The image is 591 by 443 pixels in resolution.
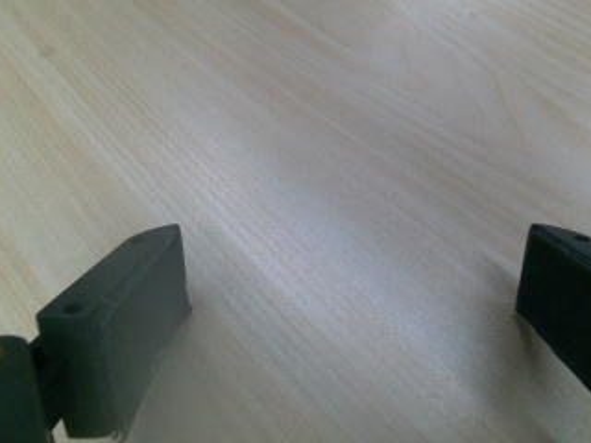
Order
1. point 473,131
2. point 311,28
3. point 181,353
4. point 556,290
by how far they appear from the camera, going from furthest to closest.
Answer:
1. point 311,28
2. point 473,131
3. point 181,353
4. point 556,290

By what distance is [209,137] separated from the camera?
12.8cm

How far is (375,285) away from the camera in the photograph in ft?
0.336

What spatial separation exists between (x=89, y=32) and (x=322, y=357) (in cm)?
14.7

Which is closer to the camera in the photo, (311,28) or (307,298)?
(307,298)

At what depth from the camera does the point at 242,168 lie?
121 mm

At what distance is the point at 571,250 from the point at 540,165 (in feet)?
0.187

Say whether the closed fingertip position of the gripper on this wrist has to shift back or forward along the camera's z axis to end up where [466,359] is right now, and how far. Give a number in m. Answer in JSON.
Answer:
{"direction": "back", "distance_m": 0.019}

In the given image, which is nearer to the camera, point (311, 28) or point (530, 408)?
point (530, 408)

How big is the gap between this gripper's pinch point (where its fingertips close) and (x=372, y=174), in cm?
2.3

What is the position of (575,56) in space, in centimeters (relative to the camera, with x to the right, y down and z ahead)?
(10.1, -6.0, 13.9)

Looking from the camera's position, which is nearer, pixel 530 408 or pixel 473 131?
pixel 530 408

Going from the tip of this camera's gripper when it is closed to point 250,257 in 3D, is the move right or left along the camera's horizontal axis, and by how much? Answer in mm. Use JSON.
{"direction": "left", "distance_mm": 27}

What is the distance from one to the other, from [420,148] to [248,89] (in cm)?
6.1

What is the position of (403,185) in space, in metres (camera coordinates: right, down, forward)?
(0.032, -0.011, 0.116)

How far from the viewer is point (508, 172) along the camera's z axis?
11.7 centimetres

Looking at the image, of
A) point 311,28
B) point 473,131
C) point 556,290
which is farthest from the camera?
point 311,28

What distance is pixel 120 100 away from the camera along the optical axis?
13.7 centimetres

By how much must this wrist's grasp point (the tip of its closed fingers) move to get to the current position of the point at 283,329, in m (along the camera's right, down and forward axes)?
(-0.018, 0.020, -0.014)

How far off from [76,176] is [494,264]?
12.2cm

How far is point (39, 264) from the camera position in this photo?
109mm

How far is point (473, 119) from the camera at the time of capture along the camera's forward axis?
127 millimetres

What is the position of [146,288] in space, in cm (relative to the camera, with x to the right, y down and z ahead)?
(-2.6, 1.2, 7.1)

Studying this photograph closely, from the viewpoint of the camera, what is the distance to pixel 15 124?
0.441ft

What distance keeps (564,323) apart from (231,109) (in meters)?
0.109

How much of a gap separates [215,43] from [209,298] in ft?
0.319

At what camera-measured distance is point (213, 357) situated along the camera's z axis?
0.096 meters
